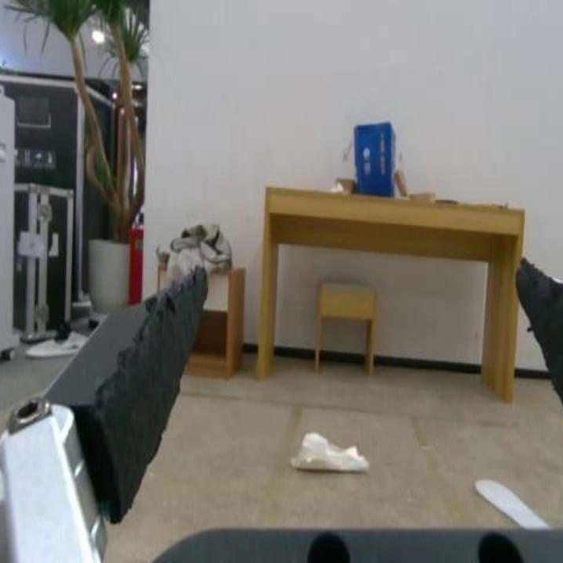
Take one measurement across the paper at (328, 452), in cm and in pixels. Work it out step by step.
True size: about 21.3 cm
Edges: (298, 451), (361, 454)
Size in pixels = sqrt((361 - 298)^2 + (454 - 451)^2) = 63 px
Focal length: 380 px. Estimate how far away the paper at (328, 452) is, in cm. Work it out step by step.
Depth = focal length * true size / size in pixels = 380 * 21.3 / 63 = 128.5 cm
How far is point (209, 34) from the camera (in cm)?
243.8
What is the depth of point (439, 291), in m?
2.492
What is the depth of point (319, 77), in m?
2.430
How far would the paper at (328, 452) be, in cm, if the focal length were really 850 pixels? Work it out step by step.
Depth = focal length * true size / size in pixels = 850 * 21.3 / 63 = 287.4 cm
